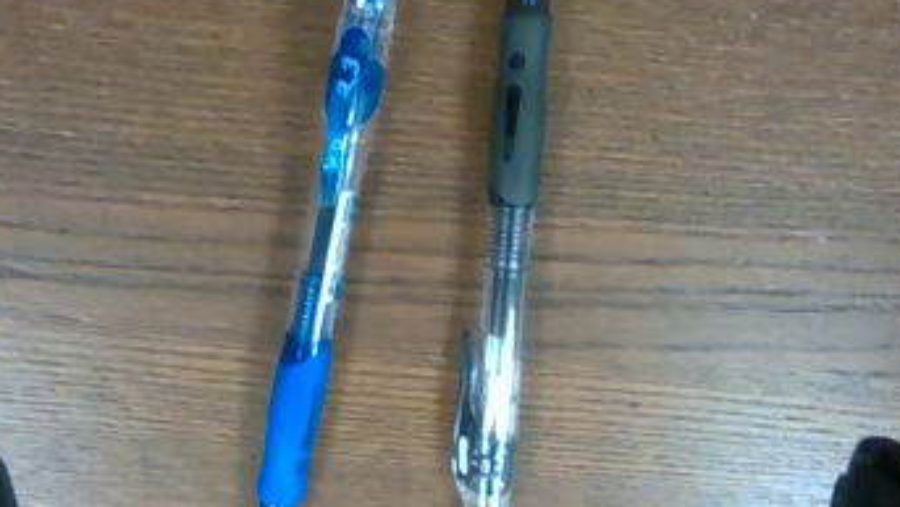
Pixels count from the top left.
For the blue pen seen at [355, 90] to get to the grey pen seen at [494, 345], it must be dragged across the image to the right.
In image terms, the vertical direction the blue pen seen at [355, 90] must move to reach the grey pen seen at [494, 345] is down.
